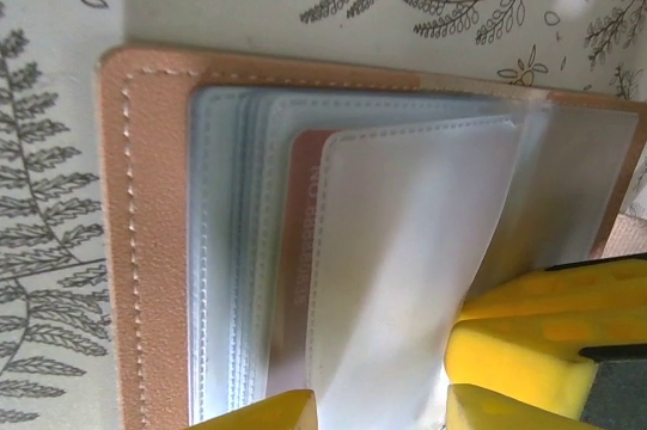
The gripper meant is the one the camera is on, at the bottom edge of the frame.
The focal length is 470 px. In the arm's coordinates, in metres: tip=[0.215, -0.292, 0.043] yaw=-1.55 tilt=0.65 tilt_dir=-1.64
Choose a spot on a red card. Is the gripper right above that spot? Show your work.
Red card: at (298, 263)
Where the gripper would land: (326, 352)
Offset right in the picture ≈ -0.004 m
Offset up in the picture ≈ 0.026 m
Picture right, in the arm's axes = (cos(yaw), sin(yaw)) = (cos(-1.55), sin(-1.55)) = (0.021, -1.000)
Picture up, in the arm's axes = (-sin(yaw), cos(yaw)) = (1.000, 0.021)
Move = offset right · picture right + offset up · picture up = -0.004 · (0.021, -1.000) + 0.026 · (1.000, 0.021) = (0.026, 0.005) m
Goal = tip + move = (0.215, -0.292) + (0.026, 0.005) = (0.241, -0.287) m
Length of the move = √(0.026² + 0.005²) = 0.026 m
Lined up (within 0.02 m)? 0.026 ≥ 0.02, so no
